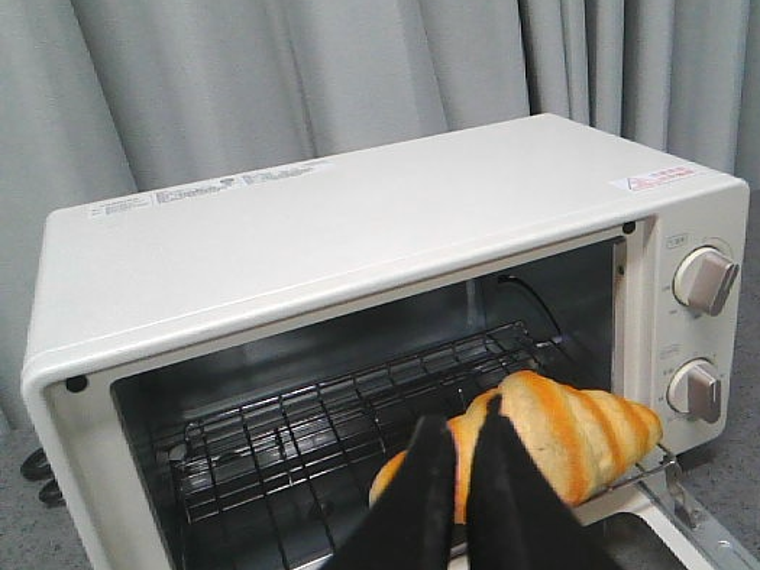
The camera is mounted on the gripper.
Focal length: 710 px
Input: How much do the fingers need to go left or right to get in line with the oven at pixel x=246, y=336?
[1] right 8.8cm
[2] left 8.8cm
Output: 2
Input: What's the sideways correction so the jaws line up with the bread at pixel x=584, y=437?
[1] left 6.0cm
[2] right 6.0cm
Output: 2
Input: If the gripper moves 50cm in the direction it points, is it still short of the bread at pixel x=584, y=437, or not?
[1] Yes
[2] No
Output: 2
